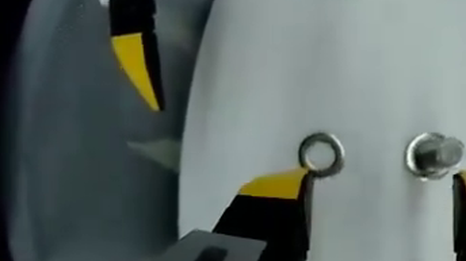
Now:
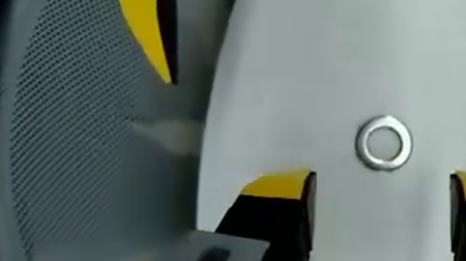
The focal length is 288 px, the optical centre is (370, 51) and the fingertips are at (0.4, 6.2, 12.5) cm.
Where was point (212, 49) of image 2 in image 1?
[186, 71]
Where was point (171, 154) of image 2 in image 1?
[162, 168]
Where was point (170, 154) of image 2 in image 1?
[161, 168]
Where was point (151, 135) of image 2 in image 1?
[144, 152]
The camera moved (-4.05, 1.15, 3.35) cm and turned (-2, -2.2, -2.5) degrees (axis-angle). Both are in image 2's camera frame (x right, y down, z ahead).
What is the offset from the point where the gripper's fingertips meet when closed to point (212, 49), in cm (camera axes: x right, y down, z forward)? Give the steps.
Match in image 1: (186, 71)
Lens distortion: too large to triangulate
Depth by eye ≈ 20.5 cm
Right of the camera ≈ -12.6 cm
Down from the camera ≈ -0.1 cm
From the fingertips = (right, down, depth) - fingertips = (-12.6, -0.1, 20.5) - (0.4, 6.2, 12.5) = (-13.0, -6.3, 8.0) cm
Would the fingertips close on that exact spot? no
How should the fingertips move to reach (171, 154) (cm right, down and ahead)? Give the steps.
Match in image 1: (162, 168)
Lens distortion: too large to triangulate
Depth by eye ≈ 16.3 cm
Right of the camera ≈ -14.5 cm
Down from the camera ≈ 7.6 cm
From the fingertips = (right, down, depth) - fingertips = (-14.5, 7.6, 16.3) - (0.4, 6.2, 12.5) = (-14.9, 1.4, 3.8) cm
Would the fingertips close on that exact spot? no
